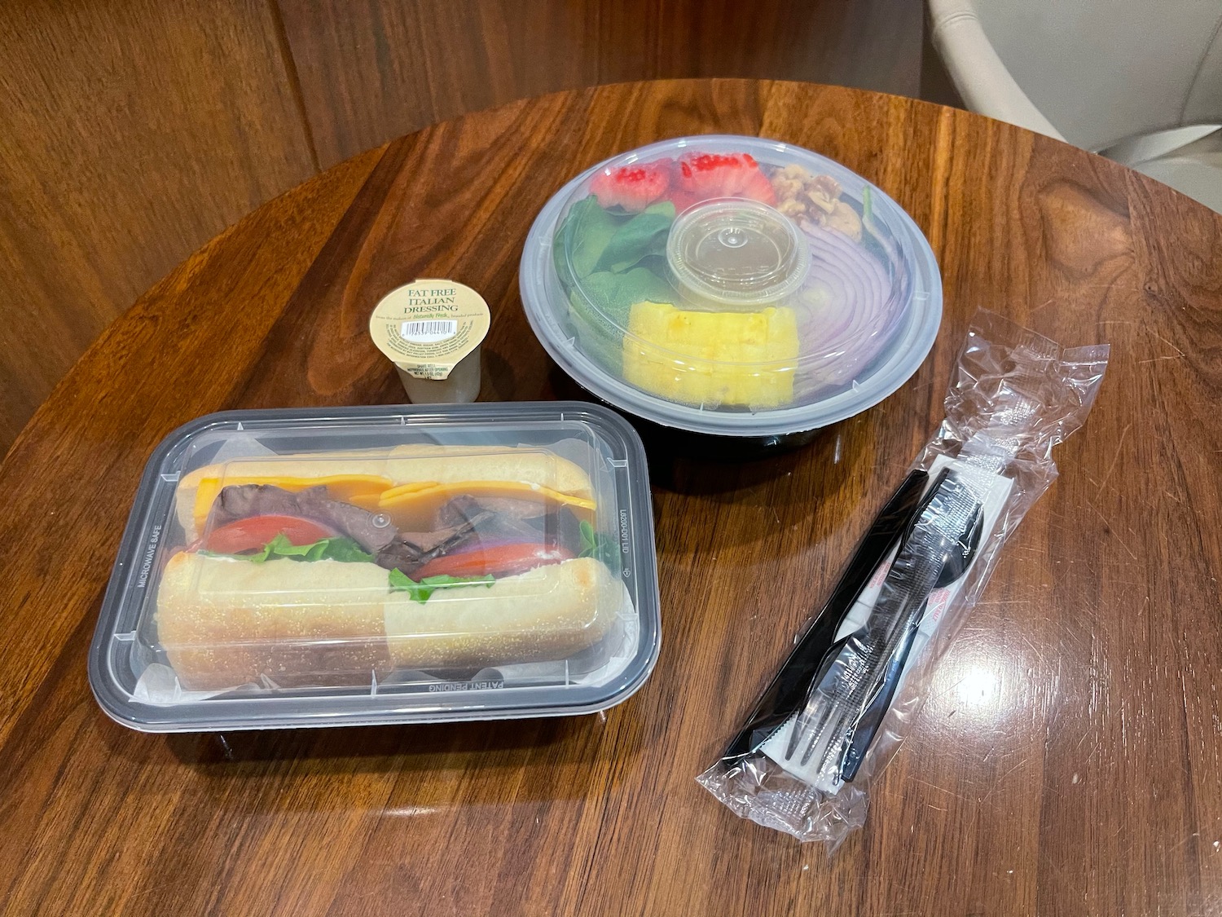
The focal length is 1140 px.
1. Report the depth value at the plastic-wrapped cutlery set.
[A] 311mm
[B] 476mm
B
2. What's the z-distance of the bread roll seen at (364, 619) from the camera?
[A] 430mm
[B] 81mm
[C] 246mm
[D] 141mm
A
3. Is the clear dome salad lid seen at (730, 286) nearer than 1100mm to the camera or not?
[A] Yes
[B] No
A
